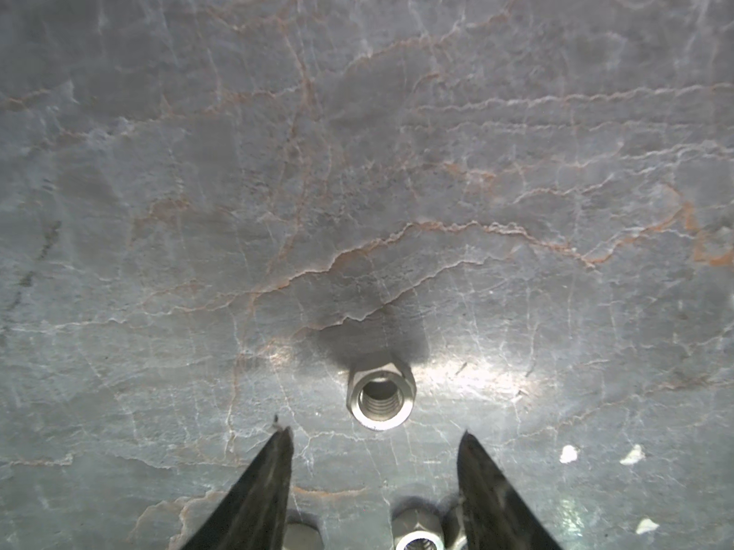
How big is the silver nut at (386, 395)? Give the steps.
Actual size ≈ 2.6 cm
Edges: (347, 406), (415, 388)
Apparent size = √((415 - 347)² + (406 - 388)²) = 70 px
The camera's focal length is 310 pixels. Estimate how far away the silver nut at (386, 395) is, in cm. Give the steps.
Distance = focal length · actual size / apparent size = 310 · 2.6 / 70 = 11.5 cm
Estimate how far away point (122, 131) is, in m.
0.10
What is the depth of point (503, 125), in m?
0.10
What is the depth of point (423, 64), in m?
0.09
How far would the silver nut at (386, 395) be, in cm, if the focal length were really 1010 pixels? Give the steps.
Distance = focal length · actual size / apparent size = 1010 · 2.6 / 70 = 37.5 cm
